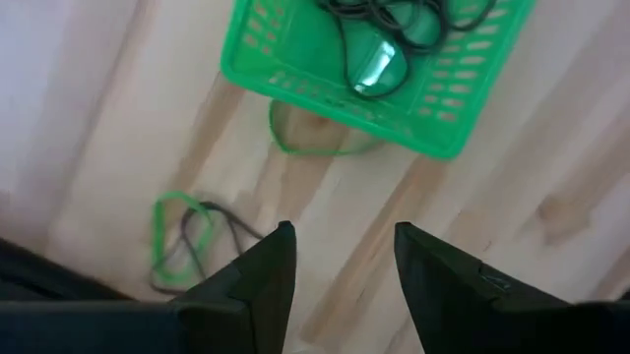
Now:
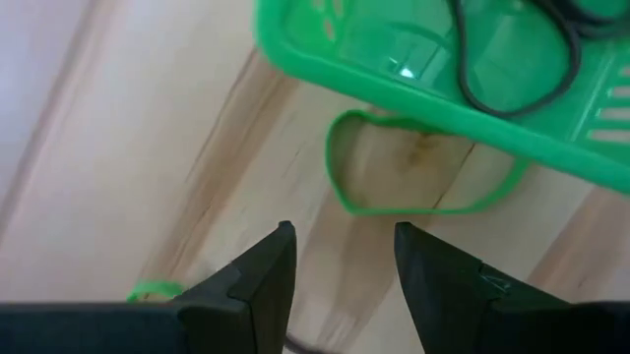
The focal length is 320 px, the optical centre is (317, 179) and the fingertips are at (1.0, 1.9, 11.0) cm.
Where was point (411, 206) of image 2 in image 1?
[322, 150]
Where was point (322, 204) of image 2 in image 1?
[269, 147]
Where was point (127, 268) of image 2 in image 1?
[153, 186]
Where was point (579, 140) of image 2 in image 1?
[412, 113]
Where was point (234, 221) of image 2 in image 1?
[219, 161]
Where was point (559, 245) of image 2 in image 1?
[406, 181]
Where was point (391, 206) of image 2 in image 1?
[310, 150]
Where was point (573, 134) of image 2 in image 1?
[410, 107]
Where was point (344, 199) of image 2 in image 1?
[281, 145]
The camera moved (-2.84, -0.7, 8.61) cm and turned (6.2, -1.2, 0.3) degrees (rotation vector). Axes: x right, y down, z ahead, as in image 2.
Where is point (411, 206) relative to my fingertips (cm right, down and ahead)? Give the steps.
Same point in image 1: (322, 150)
Lens distortion: small
Corrected for the turn = (322, 150) rotated by (-6.2, 1.2, -0.3) degrees = (329, 185)
Shift in x = 329 - 411 = -82 px
Pixels from centre = 329 - 317 = 12 px
Depth = (focal length × move right - pixels from centre × move ahead) / shift = (320 × (-2.84) - 12 × 8.61) / (-82) = (-908.8 - 103.32) / (-82) = -1012.12 / (-82) = 12.3 cm
Right of the camera = (x - centre x) × depth / focal length = (411 - 317) × 12.3 / 320 = 3.6 cm
Down from the camera = (y - centre y) × depth / focal length = (206 - 179) × 12.3 / 320 = 1.0 cm
From the fingertips = (right, down, depth) - fingertips = (3.6, 1.0, 12.3) - (1.0, 1.9, 11.0) = (2.6, -0.9, 1.3) cm
Between the fingers? no
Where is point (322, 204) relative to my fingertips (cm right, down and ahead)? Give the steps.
Same point in image 1: (269, 147)
Lens distortion: small
Corrected for the turn = (269, 147) rotated by (-6.2, 1.2, -0.3) degrees = (276, 182)
Shift in x = 276 - 322 = -46 px
Pixels from centre = 276 - 317 = -41 px
Depth = (focal length × move right - pixels from centre × move ahead) / shift = (320 × (-2.84) - (-41) × 8.61) / (-46) = (-908.8 - (-353.01)) / (-46) = -555.79 / (-46) = 12.1 cm
Right of the camera = (x - centre x) × depth / focal length = (322 - 317) × 12.1 / 320 = 0.2 cm
Down from the camera = (y - centre y) × depth / focal length = (204 - 179) × 12.1 / 320 = 0.9 cm
From the fingertips = (right, down, depth) - fingertips = (0.2, 0.9, 12.1) - (1.0, 1.9, 11.0) = (-0.8, -1.0, 1.1) cm
Between the fingers? maybe
